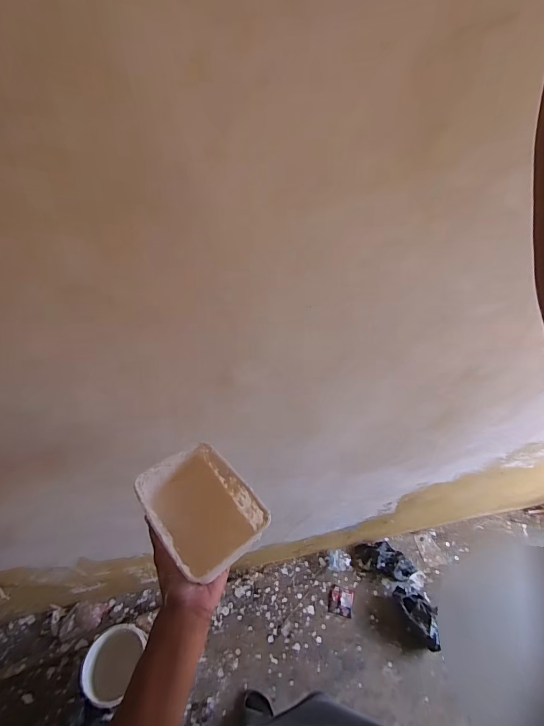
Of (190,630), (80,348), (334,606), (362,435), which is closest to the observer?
(190,630)

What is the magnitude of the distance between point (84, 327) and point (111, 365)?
0.074 metres

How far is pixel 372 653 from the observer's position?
119.9 centimetres

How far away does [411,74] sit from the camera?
307mm

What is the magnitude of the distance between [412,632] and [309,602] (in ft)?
1.258

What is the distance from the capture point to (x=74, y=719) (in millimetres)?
991

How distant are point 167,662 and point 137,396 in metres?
0.356

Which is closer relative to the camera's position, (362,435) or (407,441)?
(362,435)

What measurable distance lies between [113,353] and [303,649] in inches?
49.58

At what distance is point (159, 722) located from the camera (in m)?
0.336

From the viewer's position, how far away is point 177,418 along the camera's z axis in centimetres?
61.7

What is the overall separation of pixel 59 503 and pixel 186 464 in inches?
16.61

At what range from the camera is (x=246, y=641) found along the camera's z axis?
1178mm

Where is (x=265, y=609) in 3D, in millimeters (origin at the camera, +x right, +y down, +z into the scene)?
(-23, 909, 1242)

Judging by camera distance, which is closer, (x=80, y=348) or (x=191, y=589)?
(x=191, y=589)

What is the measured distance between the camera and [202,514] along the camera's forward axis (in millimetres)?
487

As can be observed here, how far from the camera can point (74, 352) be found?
0.491 m

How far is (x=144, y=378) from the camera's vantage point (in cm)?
55.0

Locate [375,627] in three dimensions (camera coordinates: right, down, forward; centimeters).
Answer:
(38.3, 97.7, 124.5)

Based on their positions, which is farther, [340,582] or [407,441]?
[340,582]

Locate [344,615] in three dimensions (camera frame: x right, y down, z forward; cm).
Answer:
(26.9, 93.9, 125.3)

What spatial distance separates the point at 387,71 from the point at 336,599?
4.995 ft

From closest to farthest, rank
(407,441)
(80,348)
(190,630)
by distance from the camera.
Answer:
(190,630) < (80,348) < (407,441)
